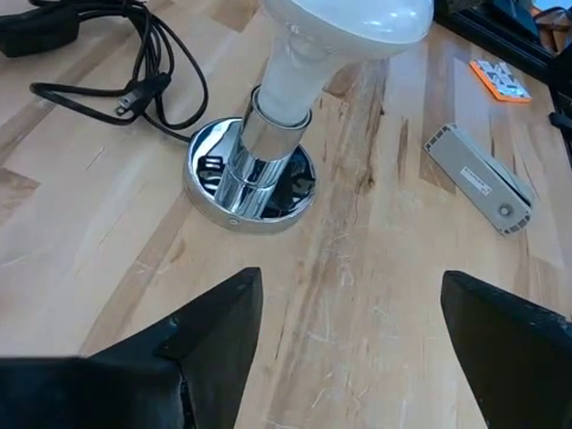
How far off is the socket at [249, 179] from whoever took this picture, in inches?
about 10.5 inches
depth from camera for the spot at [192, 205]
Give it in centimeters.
about 27.2 centimeters
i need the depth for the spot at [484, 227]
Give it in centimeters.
about 36.1 centimeters
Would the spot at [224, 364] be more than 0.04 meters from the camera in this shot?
yep
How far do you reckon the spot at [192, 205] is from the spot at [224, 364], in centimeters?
about 20.4 centimeters
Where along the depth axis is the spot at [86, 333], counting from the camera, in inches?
about 8.1 inches
